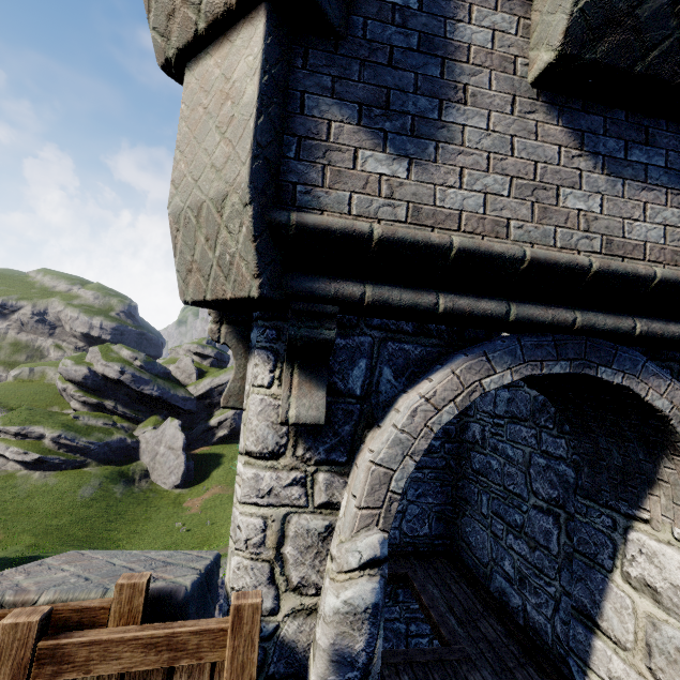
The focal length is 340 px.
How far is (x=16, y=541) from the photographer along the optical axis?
29.8 meters

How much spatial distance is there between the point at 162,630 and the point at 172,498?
4931 centimetres

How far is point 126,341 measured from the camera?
70.3 meters

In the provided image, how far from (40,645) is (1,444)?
54.8 meters

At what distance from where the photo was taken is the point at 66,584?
6.78 feet

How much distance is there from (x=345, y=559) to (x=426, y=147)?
112 inches

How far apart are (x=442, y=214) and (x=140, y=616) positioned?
116 inches

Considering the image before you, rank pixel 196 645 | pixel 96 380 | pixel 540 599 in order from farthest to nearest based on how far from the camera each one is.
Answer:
pixel 96 380
pixel 540 599
pixel 196 645

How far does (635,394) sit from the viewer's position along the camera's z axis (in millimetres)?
2771

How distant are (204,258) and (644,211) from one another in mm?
3241

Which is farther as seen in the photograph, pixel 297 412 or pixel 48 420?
pixel 48 420

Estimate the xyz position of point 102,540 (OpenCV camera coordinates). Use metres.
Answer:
(-22.94, 19.33, 33.06)

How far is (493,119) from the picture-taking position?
94.9 inches

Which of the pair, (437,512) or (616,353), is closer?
(616,353)

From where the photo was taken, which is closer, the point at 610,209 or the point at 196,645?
the point at 196,645

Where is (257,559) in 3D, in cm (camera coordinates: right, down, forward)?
(-59, 158, 246)

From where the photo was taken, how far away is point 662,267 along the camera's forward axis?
8.46ft

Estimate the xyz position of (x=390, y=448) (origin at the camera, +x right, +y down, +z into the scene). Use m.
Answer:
(0.35, 0.76, 2.39)

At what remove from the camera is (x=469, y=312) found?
2380mm

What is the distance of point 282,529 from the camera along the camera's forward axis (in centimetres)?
250

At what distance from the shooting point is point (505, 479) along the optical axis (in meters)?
5.51

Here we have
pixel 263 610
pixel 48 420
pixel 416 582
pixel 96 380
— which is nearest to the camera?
pixel 263 610

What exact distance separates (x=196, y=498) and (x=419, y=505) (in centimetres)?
4427
